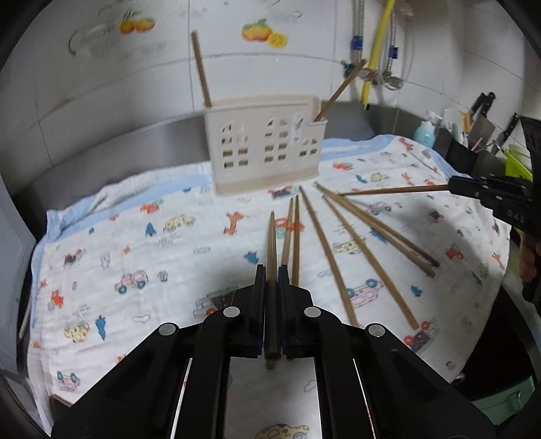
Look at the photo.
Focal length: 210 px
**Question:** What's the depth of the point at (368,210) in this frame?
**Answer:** 0.307 meters

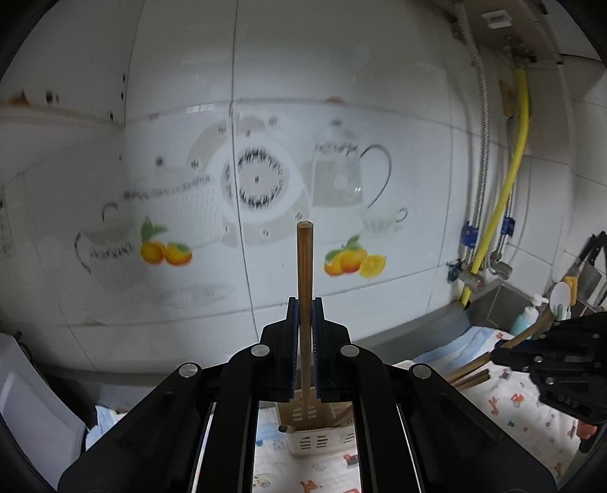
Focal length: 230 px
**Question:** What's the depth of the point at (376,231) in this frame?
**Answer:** 0.311 meters

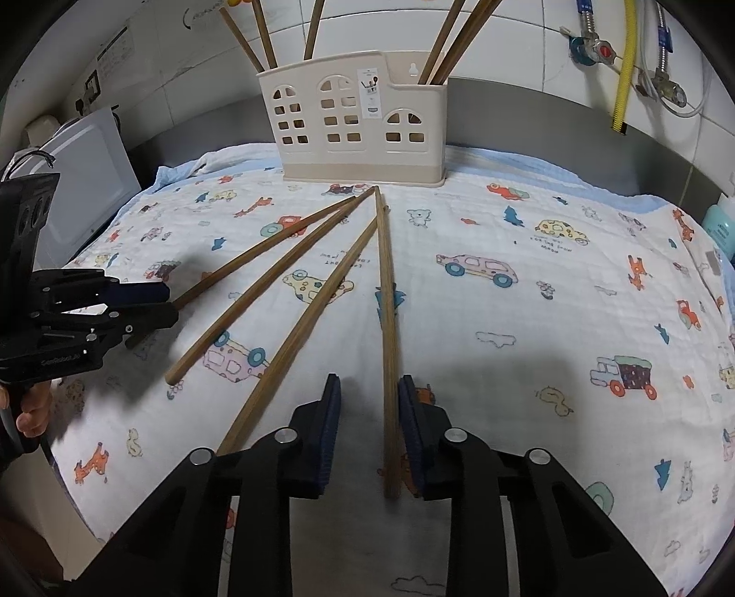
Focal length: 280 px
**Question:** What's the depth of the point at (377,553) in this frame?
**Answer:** 0.081 meters

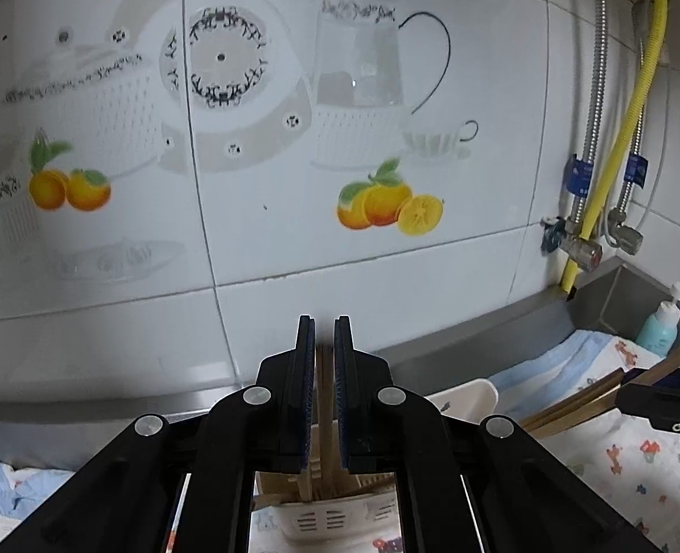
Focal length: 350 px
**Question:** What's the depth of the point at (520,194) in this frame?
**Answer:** 0.327 meters

